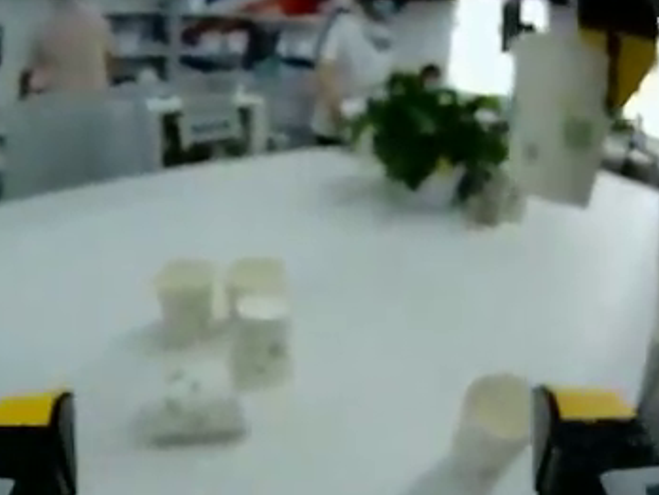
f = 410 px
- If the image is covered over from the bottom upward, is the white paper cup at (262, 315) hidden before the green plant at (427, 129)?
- yes
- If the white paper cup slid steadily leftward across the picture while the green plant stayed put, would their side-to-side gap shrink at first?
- no
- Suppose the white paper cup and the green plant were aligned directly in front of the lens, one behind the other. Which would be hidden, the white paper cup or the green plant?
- the green plant
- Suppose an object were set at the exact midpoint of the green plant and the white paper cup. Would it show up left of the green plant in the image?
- yes
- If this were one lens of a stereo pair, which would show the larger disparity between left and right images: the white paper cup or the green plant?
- the white paper cup
